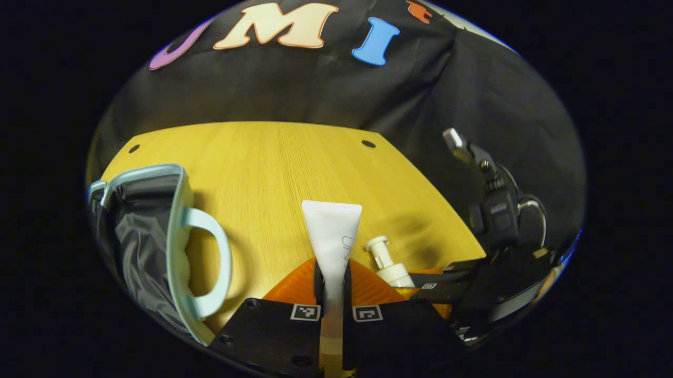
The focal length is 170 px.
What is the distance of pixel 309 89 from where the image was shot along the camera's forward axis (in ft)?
1.567

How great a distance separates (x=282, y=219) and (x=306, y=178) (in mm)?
119

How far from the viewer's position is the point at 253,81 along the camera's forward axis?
1.244 ft

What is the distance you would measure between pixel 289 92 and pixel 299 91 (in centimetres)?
3.5

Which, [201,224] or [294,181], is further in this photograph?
[294,181]

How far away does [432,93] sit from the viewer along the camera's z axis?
0.682 m

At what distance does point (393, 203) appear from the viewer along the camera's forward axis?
0.339 metres

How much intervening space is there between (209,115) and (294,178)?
0.454 m

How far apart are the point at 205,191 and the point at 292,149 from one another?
23.9 centimetres

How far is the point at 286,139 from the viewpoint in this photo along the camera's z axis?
1.423ft

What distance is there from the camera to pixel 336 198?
307mm

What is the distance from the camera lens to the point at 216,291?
96 millimetres

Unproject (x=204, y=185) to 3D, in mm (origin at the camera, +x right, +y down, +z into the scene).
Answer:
(-237, -14, 237)

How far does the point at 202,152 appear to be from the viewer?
30.1 cm

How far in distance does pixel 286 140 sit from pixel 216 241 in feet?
1.140

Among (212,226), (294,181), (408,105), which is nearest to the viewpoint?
(212,226)

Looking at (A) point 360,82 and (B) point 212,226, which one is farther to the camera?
(A) point 360,82

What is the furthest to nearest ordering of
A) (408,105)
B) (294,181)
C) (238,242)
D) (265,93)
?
(408,105) > (265,93) > (294,181) > (238,242)

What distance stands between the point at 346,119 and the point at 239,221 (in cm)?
61.2

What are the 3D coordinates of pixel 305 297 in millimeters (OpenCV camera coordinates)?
(-17, 70, 79)

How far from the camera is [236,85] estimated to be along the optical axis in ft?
1.201

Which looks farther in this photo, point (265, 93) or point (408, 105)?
point (408, 105)

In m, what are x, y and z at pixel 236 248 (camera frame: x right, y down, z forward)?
(-0.129, 0.084, 0.181)
